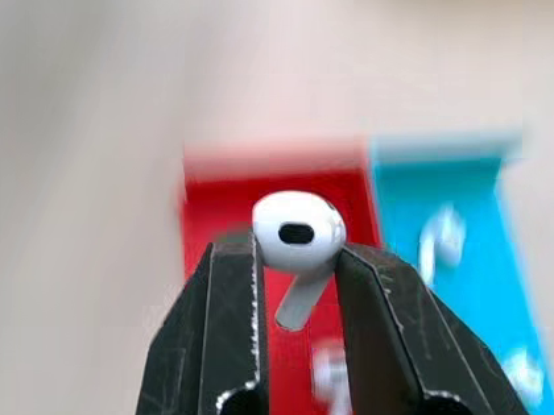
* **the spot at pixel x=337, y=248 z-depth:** 100 millimeters
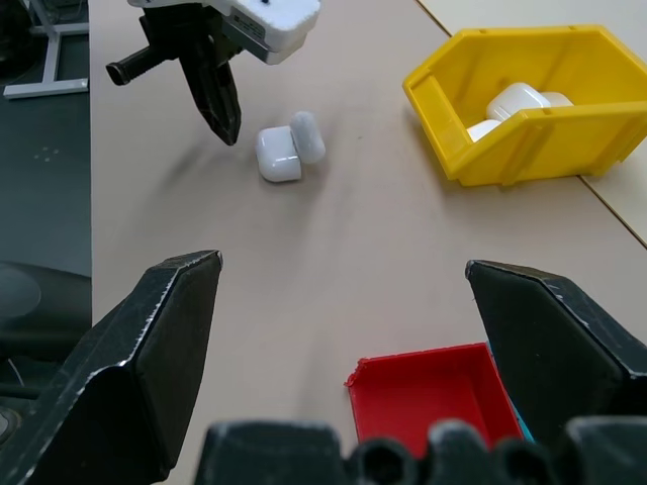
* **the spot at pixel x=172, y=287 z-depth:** 70 millimeters
